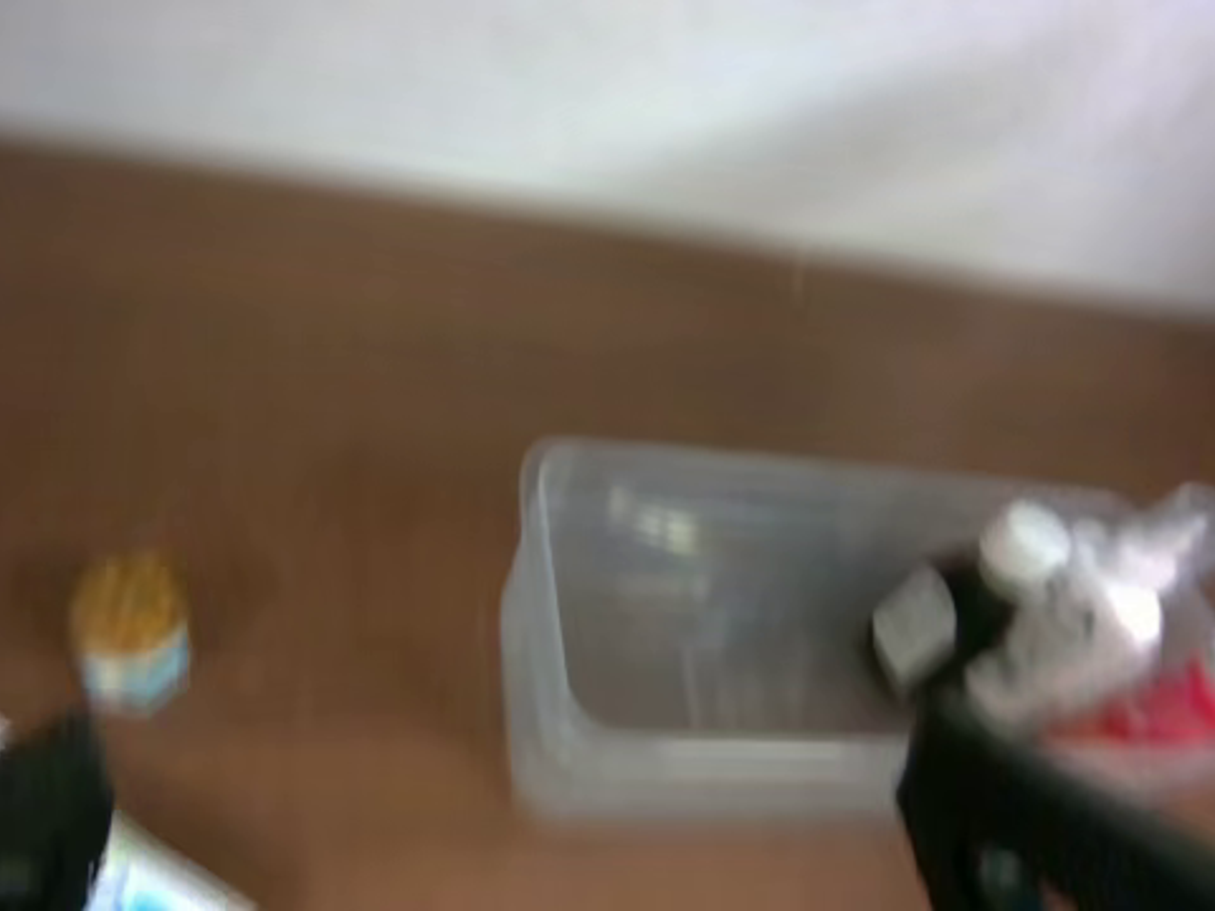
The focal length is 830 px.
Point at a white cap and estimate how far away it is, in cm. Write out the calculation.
Pixel: (1026, 545)
Edges: (995, 576), (1057, 513)
Span in pixels = sqrt((1057 - 995)^2 + (576 - 513)^2) = 88 px
Real span ≈ 3.9 cm
Depth = focal length * real span / span in pixels = 830 * 3.9 / 88 = 36.8 cm
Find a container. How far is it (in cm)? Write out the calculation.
Pixel: (710, 565)
Edges: (790, 815), (824, 463)
Span in pixels = sqrt((824 - 790)^2 + (815 - 463)^2) = 354 px
Real span ≈ 16.0 cm
Depth = focal length * real span / span in pixels = 830 * 16.0 / 354 = 37.5 cm
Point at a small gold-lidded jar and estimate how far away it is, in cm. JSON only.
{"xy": [132, 636], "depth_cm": 30.3}
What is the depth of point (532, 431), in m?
0.484
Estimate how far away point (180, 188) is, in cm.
55.3
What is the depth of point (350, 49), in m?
0.546
